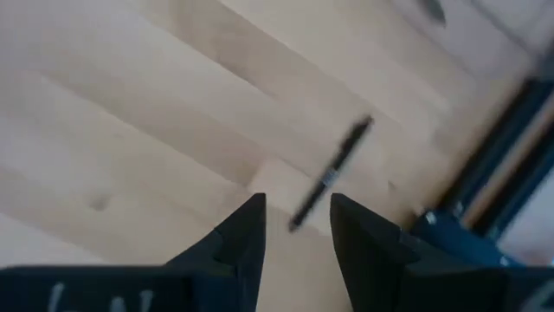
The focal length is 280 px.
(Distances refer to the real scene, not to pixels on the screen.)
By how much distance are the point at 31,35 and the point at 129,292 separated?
32.2 centimetres

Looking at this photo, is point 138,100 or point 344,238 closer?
point 344,238

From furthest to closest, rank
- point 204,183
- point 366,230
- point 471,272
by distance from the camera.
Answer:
1. point 204,183
2. point 366,230
3. point 471,272

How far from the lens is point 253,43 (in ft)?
0.856

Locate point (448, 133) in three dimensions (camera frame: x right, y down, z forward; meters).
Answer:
(0.178, -0.022, 0.287)

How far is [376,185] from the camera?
29.5cm

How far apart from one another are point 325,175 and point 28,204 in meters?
0.304

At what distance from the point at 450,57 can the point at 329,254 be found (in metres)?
0.235

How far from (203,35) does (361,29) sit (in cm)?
14.7

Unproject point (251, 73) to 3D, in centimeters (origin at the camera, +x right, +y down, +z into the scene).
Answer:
(-2.3, -7.8, 26.6)

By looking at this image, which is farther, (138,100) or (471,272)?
(138,100)

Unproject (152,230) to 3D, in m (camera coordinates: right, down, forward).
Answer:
(-0.130, 0.080, 0.296)

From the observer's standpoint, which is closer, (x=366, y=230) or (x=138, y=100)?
(x=366, y=230)

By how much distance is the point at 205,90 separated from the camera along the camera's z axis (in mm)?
268

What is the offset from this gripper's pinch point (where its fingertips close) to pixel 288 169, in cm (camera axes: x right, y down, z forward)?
(0.2, -0.4, 17.9)

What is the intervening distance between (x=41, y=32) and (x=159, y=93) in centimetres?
11.5

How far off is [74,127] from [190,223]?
0.146m

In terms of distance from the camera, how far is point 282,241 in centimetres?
30.4

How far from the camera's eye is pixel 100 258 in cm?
30.0

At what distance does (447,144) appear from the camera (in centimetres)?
28.9

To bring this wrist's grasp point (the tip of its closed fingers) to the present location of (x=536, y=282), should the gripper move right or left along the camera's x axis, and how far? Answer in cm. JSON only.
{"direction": "right", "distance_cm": 2.2}

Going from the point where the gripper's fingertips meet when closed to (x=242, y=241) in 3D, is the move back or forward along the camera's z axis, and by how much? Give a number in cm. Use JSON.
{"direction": "back", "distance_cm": 4.4}

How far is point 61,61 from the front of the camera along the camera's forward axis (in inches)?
10.13

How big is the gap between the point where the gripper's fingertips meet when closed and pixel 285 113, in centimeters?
17.7

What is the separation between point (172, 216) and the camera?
29.3cm

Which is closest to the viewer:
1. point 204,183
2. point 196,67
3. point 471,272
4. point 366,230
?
point 471,272

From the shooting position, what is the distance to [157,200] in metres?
0.289
